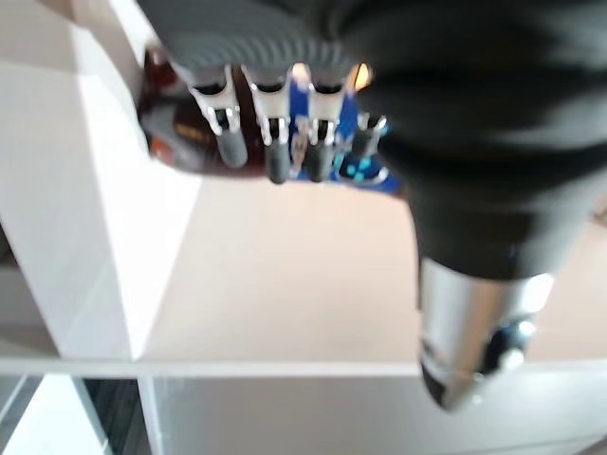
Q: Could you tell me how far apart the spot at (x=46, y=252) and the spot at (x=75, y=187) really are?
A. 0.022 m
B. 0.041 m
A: A. 0.022 m
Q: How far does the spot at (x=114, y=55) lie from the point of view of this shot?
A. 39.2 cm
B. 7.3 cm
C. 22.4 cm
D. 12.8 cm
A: B. 7.3 cm
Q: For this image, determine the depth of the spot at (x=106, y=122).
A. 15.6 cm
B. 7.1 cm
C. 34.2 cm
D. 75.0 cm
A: B. 7.1 cm
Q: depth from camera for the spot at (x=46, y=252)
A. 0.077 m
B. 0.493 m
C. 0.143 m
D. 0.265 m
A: A. 0.077 m
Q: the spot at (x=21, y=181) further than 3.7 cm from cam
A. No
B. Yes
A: B. Yes
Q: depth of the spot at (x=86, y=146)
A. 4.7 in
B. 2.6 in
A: B. 2.6 in
